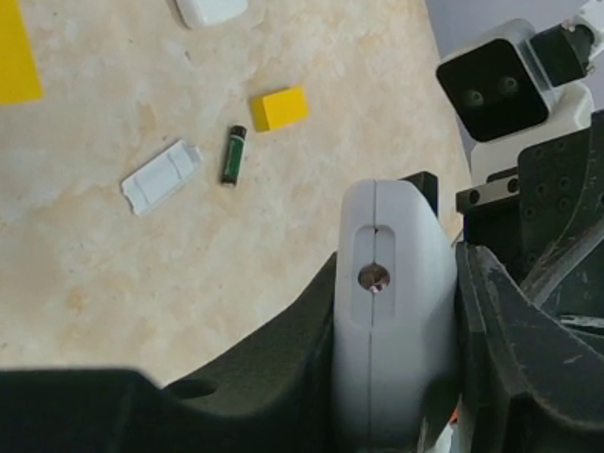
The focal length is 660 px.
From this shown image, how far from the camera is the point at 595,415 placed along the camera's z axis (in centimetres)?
6.9

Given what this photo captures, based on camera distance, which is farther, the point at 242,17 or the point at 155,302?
the point at 242,17

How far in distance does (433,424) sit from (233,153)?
0.375m

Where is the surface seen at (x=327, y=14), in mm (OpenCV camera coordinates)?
(23, -186, 571)

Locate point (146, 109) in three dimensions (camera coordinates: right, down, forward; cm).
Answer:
(-9.2, -7.2, 41.6)

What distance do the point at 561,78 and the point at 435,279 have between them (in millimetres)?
183

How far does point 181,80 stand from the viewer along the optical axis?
1.438 feet

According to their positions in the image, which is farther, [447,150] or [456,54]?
[447,150]

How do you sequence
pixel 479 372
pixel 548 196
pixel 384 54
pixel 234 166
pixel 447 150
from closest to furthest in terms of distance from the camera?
pixel 479 372 → pixel 548 196 → pixel 234 166 → pixel 384 54 → pixel 447 150

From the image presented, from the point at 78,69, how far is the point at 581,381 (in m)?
0.355

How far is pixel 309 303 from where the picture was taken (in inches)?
4.53

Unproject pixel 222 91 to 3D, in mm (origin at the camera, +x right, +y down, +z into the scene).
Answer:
(-53, -94, 466)

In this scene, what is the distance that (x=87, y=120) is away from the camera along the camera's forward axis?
385 millimetres

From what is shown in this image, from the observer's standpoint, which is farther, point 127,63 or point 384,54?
point 384,54

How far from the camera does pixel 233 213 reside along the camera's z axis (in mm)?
472

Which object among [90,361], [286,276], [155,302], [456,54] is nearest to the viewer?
[456,54]

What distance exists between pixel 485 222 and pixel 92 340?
229 mm

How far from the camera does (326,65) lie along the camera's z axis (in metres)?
0.565

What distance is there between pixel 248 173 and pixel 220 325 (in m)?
0.107

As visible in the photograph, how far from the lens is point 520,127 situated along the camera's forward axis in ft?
0.872

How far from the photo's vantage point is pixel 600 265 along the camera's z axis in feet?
0.610

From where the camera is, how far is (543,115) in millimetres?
257
